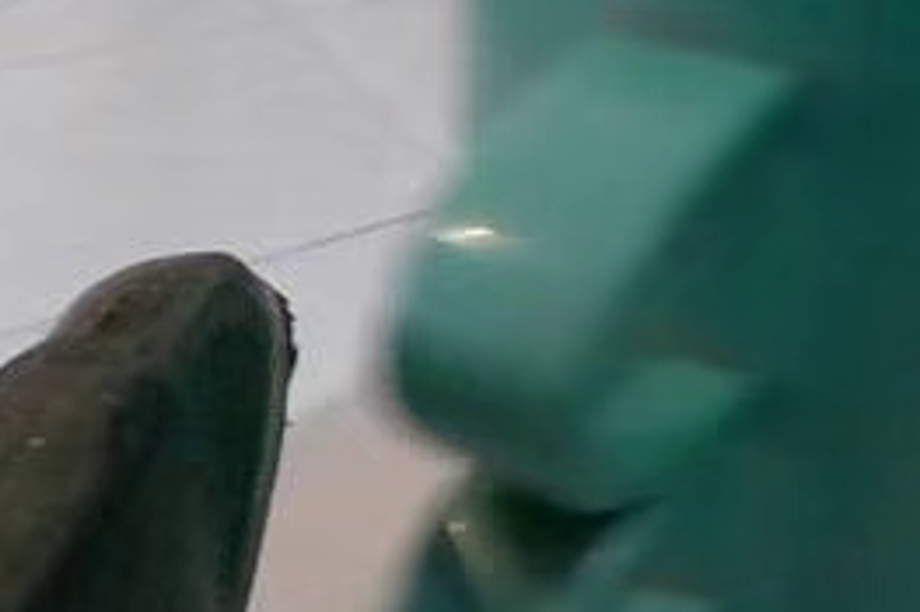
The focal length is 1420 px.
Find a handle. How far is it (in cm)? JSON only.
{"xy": [578, 190], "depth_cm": 9.2}
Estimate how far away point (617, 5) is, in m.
0.106
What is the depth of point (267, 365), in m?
0.098
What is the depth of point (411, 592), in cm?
10.1
